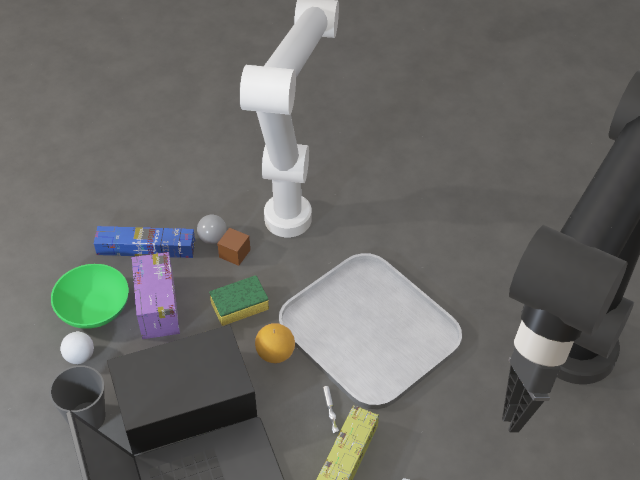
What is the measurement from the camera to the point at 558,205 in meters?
2.080

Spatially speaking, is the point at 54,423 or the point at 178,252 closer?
the point at 54,423

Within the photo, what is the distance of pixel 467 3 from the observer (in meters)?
2.492

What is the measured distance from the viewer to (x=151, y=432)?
169.7 cm

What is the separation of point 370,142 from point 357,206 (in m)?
0.182

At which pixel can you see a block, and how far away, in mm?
[234, 246], 1958 mm

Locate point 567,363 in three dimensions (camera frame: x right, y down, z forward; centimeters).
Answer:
(42.7, 21.3, 180.1)

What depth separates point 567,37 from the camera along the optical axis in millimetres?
2410

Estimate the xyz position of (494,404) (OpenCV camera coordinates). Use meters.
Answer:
(0.299, 0.282, 1.790)

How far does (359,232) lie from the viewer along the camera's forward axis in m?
2.037

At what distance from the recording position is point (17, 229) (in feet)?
6.707

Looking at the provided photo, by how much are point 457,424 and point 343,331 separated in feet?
0.878

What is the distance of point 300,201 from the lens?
199.8 cm

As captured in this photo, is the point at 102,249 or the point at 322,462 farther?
the point at 102,249

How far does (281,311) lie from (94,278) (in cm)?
35.8

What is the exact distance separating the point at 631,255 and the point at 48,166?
118.2 centimetres

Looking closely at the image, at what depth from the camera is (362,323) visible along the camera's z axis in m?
1.895

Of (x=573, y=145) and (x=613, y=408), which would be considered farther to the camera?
(x=573, y=145)
